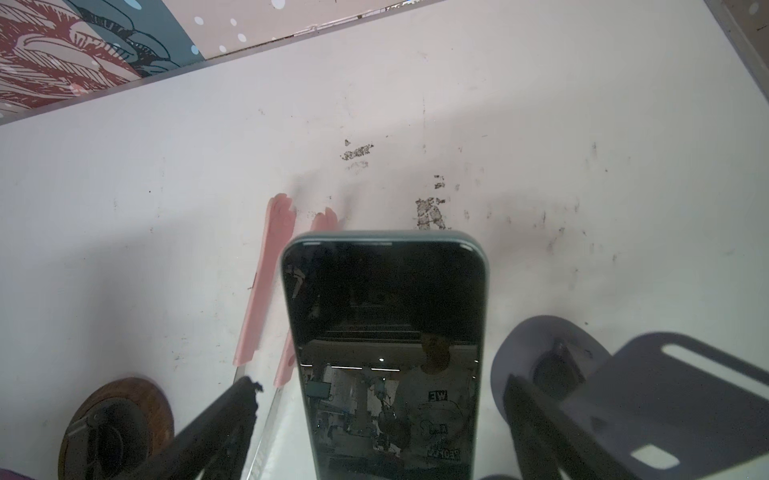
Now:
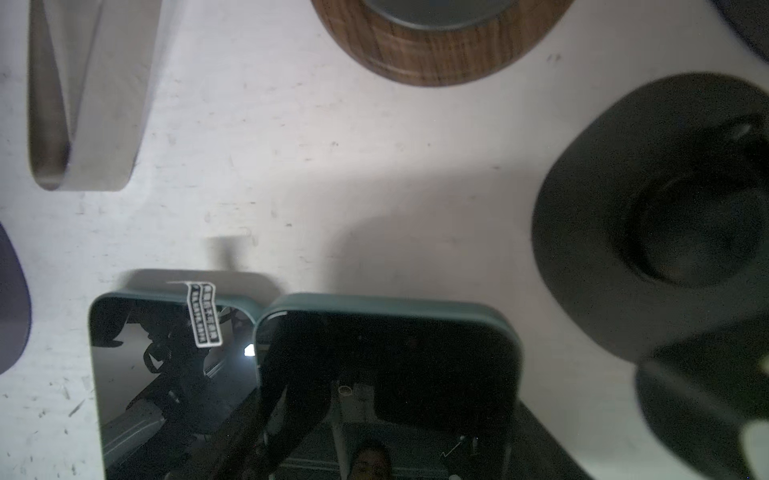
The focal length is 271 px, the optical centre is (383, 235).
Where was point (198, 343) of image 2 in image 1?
out of view
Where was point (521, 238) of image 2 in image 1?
out of view
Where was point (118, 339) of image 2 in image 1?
out of view
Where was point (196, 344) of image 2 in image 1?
out of view
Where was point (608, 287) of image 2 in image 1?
out of view
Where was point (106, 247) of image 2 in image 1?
out of view
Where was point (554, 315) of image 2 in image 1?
out of view
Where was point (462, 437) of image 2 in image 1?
on the gripper
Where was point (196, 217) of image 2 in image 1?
out of view
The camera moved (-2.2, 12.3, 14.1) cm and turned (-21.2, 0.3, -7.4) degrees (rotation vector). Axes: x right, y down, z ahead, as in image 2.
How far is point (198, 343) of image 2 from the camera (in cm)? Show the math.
In image 1: out of view, so can't triangulate
Estimated depth ≈ 9.6 cm
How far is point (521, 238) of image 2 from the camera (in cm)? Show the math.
In image 1: out of view, so can't triangulate
Estimated depth ≈ 9.1 cm
